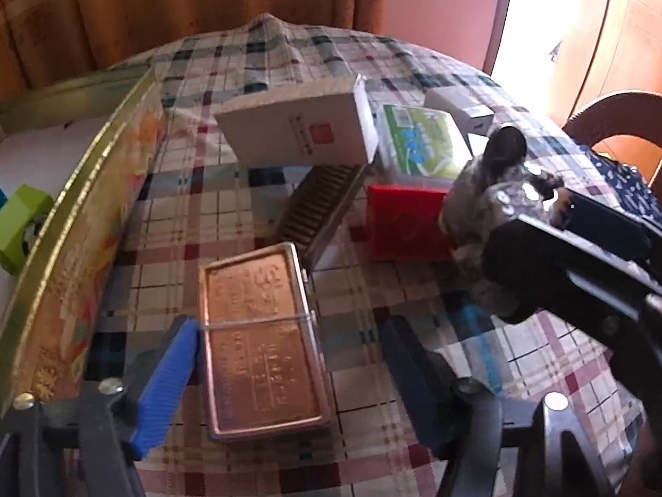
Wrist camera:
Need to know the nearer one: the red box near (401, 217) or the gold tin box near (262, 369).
The gold tin box.
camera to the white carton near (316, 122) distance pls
14.7 centimetres.
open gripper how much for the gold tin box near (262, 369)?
4.2 centimetres.
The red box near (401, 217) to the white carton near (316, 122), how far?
6.0 centimetres.
